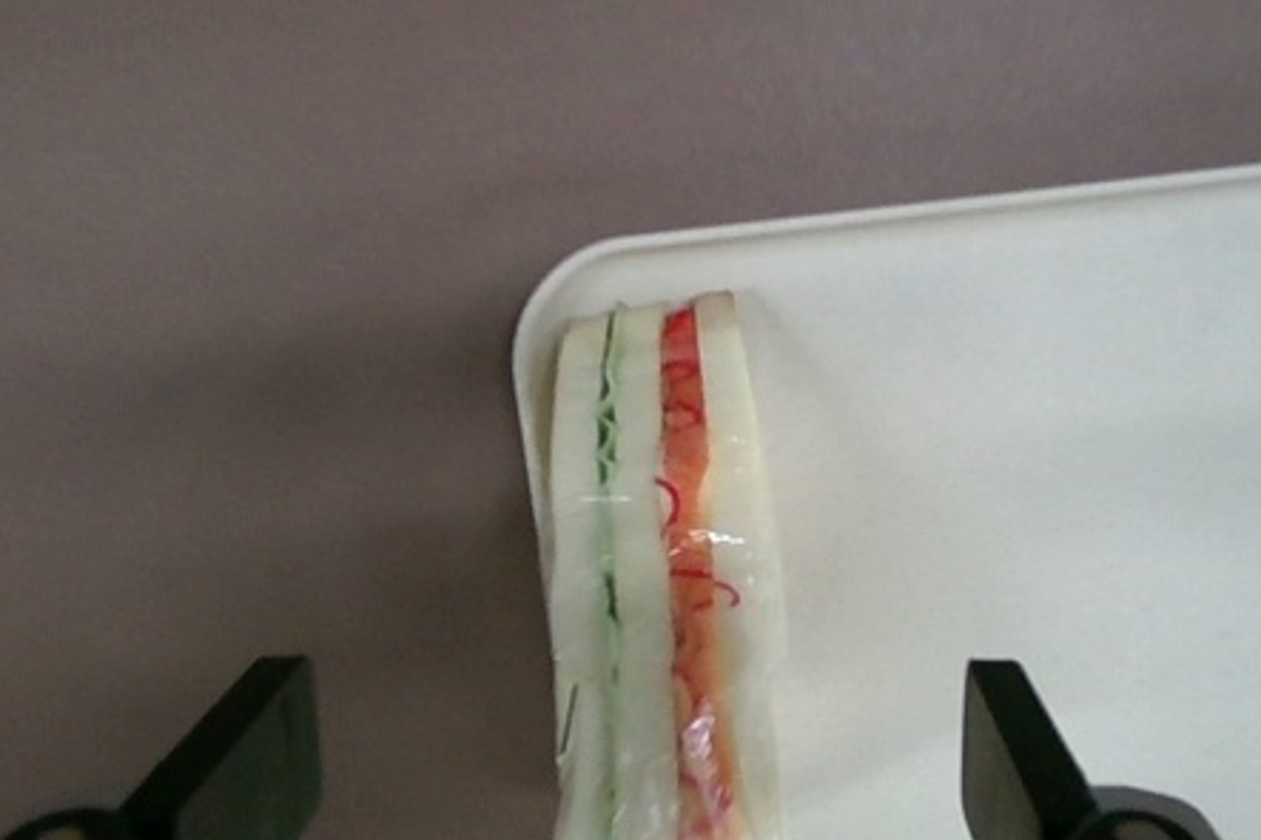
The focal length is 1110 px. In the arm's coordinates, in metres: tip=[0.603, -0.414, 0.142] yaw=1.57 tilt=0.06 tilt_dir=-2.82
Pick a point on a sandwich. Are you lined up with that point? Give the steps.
Sandwich: pixel (664, 622)
Going straight down, the gripper lands at: (684, 509)
Error right in the picture ≈ -0.004 m
Error up in the picture ≈ -0.020 m
Picture right, in the arm's axes = (cos(yaw), sin(yaw)) = (cos(1.57), sin(1.57)) = (0.001, 1.000)
Picture up, in the arm's axes = (-sin(yaw), cos(yaw)) = (-1.000, 0.001)
Move = error right × picture right + error up × picture up = -0.004 × (0.001, 1.000) + (-0.020) × (-1.000, 0.001) = (0.020, -0.004) m
Target = tip + move = (0.603, -0.414) + (0.020, -0.004) = (0.623, -0.418) m
Length of the move = √(0.020² + (-0.004)²) = 0.02040 m
Lined up (within 0.02 m)? 0.02040 ≥ 0.02, so no
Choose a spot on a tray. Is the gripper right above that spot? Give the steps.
Tray: pixel (1233, 479)
Going straight down, the gripper lands at: (684, 509)
Error right in the picture ≈ 0.147 m
Error up in the picture ≈ -0.007 m (measured parallel to the ground, though from here the point appears above the landing spot)
Picture right, in the arm's axes = (cos(yaw), sin(yaw)) = (cos(1.57), sin(1.57)) = (0.001, 1.000)
Picture up, in the arm's axes = (-sin(yaw), cos(yaw)) = (-1.000, 0.001)
Move = error right × picture right + error up × picture up = 0.147 × (0.001, 1.000) + (-0.007) × (-1.000, 0.001) = (0.007, 0.147) m
Target = tip + move = (0.603, -0.414) + (0.007, 0.147) = (0.610, -0.267) m
Length of the move = √(0.007² + 0.147²) = 0.147 m
Lined up (within 0.02 m)? 0.147 ≥ 0.02, so no
